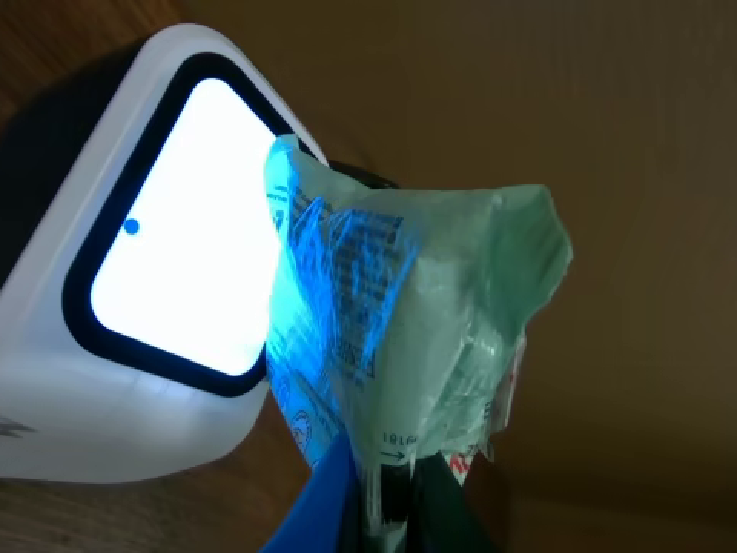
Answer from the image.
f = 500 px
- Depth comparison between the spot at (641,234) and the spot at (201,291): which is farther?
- the spot at (641,234)
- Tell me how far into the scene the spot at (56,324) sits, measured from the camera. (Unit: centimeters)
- roughly 11 centimetres
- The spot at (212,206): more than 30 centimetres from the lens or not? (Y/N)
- N
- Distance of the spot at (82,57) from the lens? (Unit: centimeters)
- roughly 19 centimetres
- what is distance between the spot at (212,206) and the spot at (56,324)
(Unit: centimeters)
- roughly 5 centimetres
